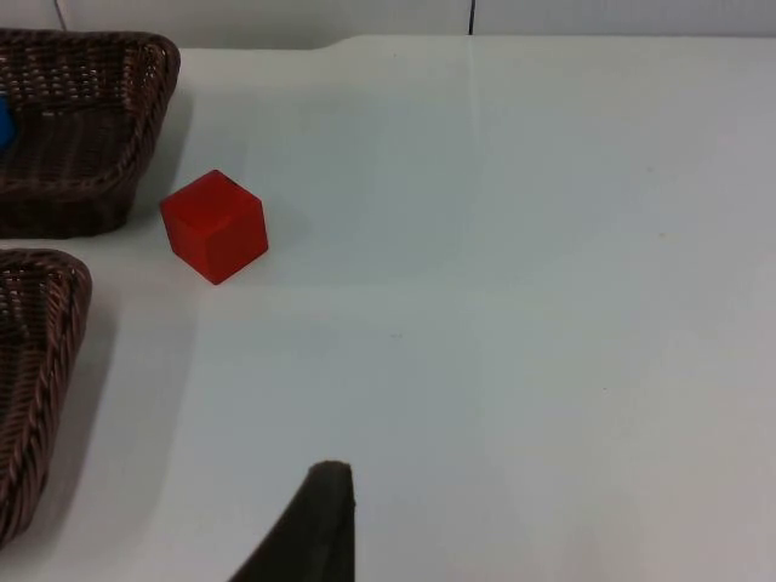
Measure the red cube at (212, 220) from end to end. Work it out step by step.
Physical size ≈ 6.6 cm
Endpoints: (189, 184), (243, 266)
Size in the image = √((243 − 189)² + (266 − 184)²) = 98 px
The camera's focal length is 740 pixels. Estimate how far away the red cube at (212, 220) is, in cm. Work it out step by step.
Distance = focal length × physical size ÷ size in the image = 740 × 6.6 ÷ 98 = 49.8 cm
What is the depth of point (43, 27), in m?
0.724
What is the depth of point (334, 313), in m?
0.499
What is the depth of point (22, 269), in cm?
44.3
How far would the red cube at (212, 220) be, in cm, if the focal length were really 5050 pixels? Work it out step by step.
Distance = focal length × physical size ÷ size in the image = 5050 × 6.6 ÷ 98 = 340.1 cm
